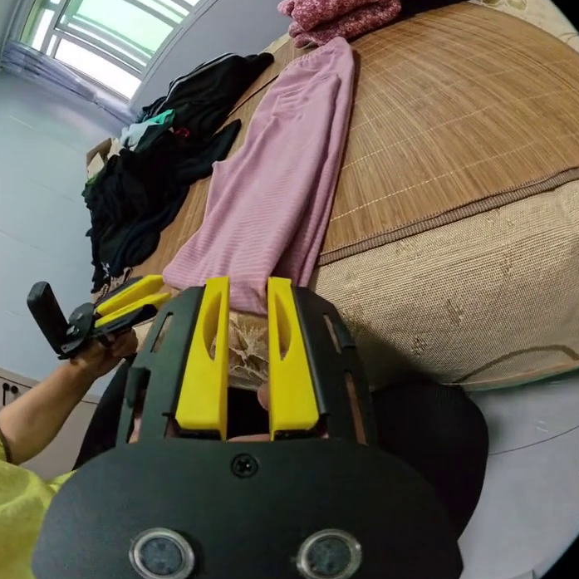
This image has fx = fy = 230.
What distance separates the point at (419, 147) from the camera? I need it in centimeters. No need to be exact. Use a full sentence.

The distance from the camera to the point at (419, 147) is 16cm.

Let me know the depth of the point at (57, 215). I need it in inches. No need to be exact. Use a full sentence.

The estimated depth of the point at (57, 215) from the camera is 44in.

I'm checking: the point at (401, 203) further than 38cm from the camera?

No

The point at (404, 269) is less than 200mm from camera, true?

Yes

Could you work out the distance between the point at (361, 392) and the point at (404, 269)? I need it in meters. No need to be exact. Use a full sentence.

The point at (404, 269) lies at a distance from the point at (361, 392) of about 0.10m.

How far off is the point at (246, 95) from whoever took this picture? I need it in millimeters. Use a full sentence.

The depth of the point at (246, 95) is 591mm.

